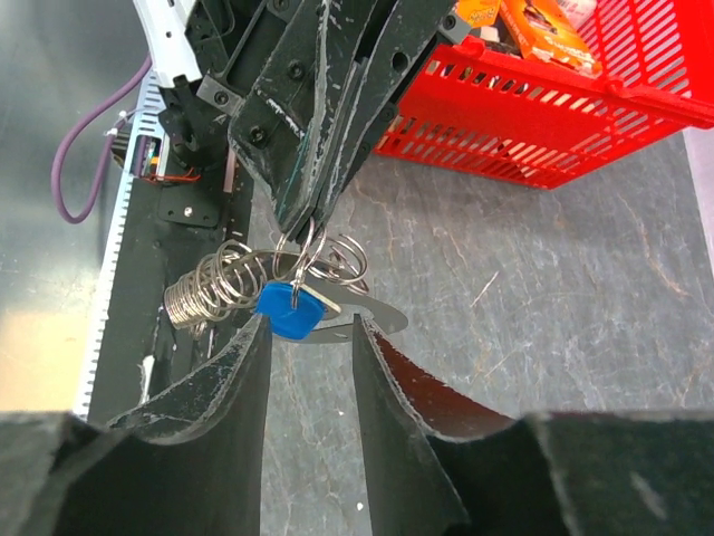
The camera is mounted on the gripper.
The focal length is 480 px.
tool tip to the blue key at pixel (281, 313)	10 mm
